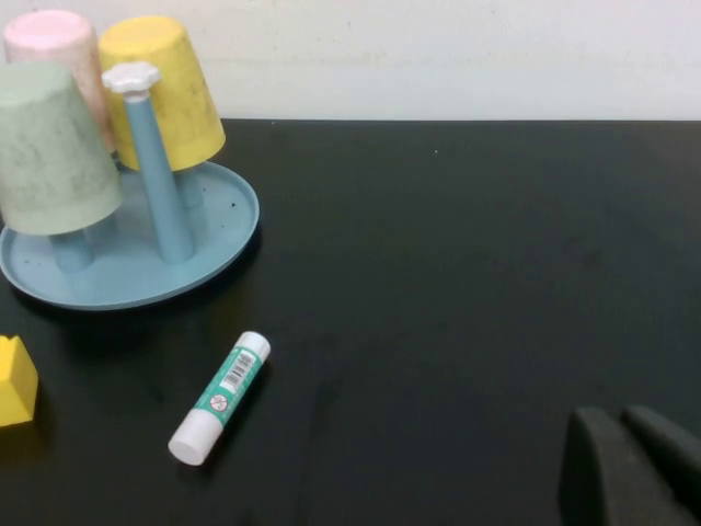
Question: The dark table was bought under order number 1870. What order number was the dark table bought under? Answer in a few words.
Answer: Order number 1870

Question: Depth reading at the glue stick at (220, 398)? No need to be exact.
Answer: 35 cm

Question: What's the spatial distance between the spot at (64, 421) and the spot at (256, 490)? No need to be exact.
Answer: 12 cm

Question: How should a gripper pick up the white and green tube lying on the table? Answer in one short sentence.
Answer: Close the jaws gently across the middle of its narrow width so it doesn't roll away.

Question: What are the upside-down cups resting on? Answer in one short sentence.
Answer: The cups are resting on the pegs of a round blue rack.

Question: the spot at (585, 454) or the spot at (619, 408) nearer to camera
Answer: the spot at (585, 454)

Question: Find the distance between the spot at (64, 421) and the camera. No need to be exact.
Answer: 36 cm

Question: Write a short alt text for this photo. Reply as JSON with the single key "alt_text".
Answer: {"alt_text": "A dark tabletop with a blue rack of upside-down pastel cups, a white and green glue stick, and part of a yellow block."}

